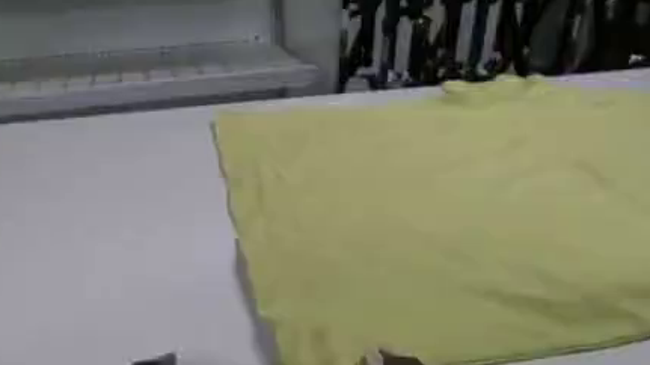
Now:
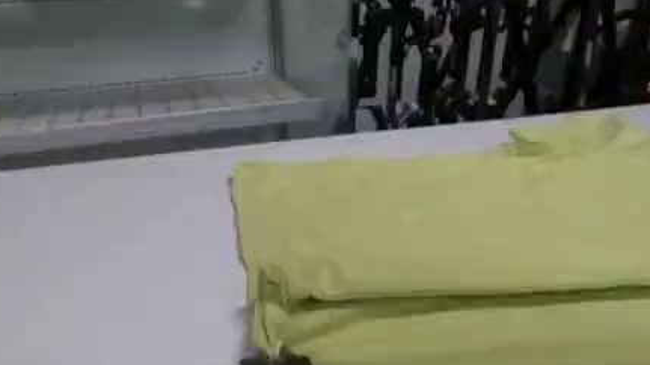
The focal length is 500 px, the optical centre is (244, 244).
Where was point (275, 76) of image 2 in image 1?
[275, 45]
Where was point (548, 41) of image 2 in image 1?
[540, 14]
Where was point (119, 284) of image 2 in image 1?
[129, 197]
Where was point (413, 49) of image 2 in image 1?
[405, 20]
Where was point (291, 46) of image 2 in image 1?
[291, 16]
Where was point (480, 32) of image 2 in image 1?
[471, 4]
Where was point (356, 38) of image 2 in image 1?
[347, 10]
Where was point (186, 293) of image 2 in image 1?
[179, 203]
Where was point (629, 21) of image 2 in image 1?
out of view
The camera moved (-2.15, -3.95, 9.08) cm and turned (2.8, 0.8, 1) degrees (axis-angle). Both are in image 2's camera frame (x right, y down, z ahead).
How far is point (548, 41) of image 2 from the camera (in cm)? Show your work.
Match in image 1: (540, 14)
Lens distortion: small
Corrected for the turn = (540, 14) rotated by (-2.8, -0.8, -1) degrees = (521, 40)
Shift in x = 521 - 548 = -27 px
Pixels from centre = 521 - 244 = 277 px
Depth = (focal length · move right - pixels from centre · move ahead) / shift = (500 · (-2.15) - 277 · 9.08) / (-27) = (-1075 - 2515.16) / (-27) = -3590.16 / (-27) = 133.0 cm
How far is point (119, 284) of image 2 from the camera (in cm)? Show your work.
Match in image 1: (129, 197)
Lens distortion: small
Corrected for the turn = (129, 197) rotated by (-2.8, -0.8, -1) degrees = (121, 224)
Shift in y = 224 - 284 = -60 px
Pixels from centre = 224 - 244 = -20 px
Depth = (focal length · move down - pixels from centre · move ahead) / shift = (500 · (-3.95) - (-20) · 9.08) / (-60) = (-1975 - (-181.6)) / (-60) = -1793.4 / (-60) = 29.9 cm
